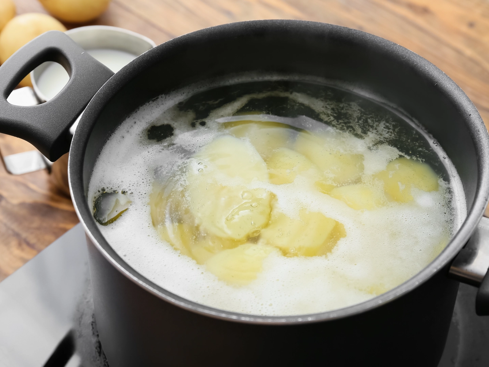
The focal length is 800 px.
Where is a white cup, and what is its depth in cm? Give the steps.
Pixel: (97, 48)
Edges: (32, 83), (144, 36)
Size in the image = sqrt((144 - 32)^2 + (83 - 36)^2) = 121 px
Physical size: about 8.9 cm
Depth = focal length * physical size / size in the image = 800 * 8.9 / 121 = 58.8 cm
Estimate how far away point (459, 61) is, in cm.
58.7
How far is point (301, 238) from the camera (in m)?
0.356
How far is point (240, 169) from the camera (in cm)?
38.9
